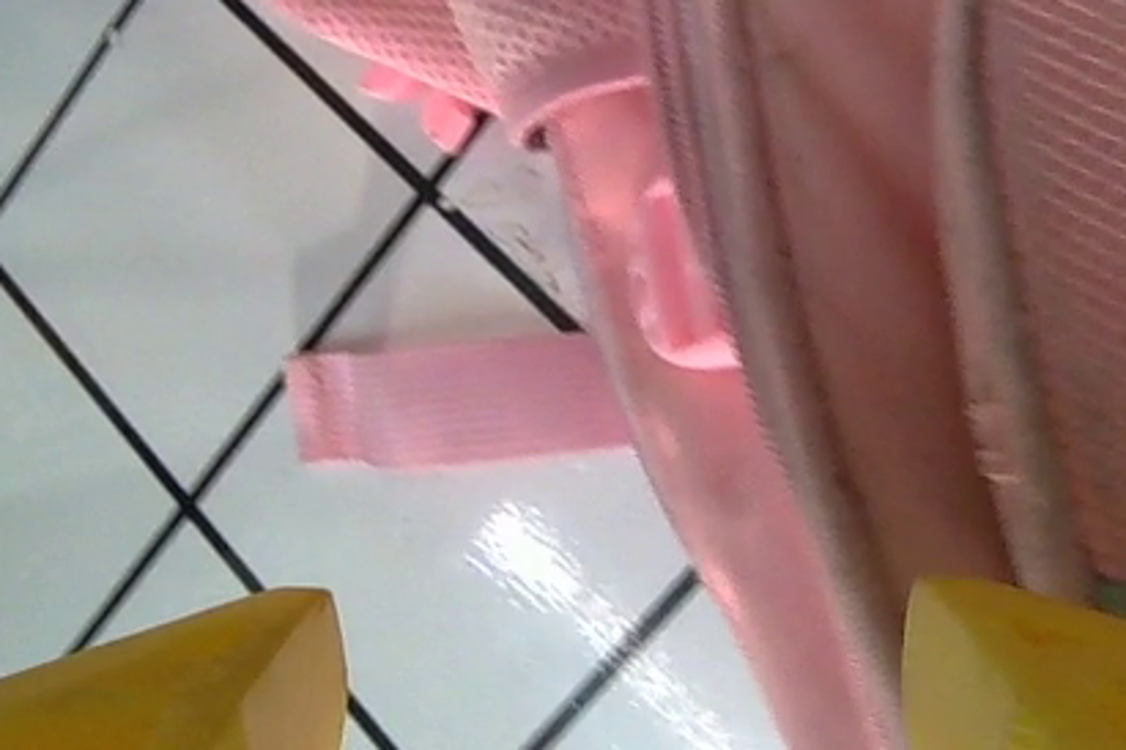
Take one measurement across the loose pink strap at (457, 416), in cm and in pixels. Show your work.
Actual size ≈ 2.6 cm
Edges: (452, 344), (461, 464)
Size in pixels = √((461 − 452)² + (464 − 344)²) = 120 px
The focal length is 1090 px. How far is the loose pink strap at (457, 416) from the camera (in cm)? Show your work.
Distance = focal length × actual size / size in pixels = 1090 × 2.6 / 120 = 23.6 cm
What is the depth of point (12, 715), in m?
0.070
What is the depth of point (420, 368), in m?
0.239
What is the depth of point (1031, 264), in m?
0.117
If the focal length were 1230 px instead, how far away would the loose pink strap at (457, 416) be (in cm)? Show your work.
Distance = focal length × actual size / size in pixels = 1230 × 2.6 / 120 = 26.6 cm
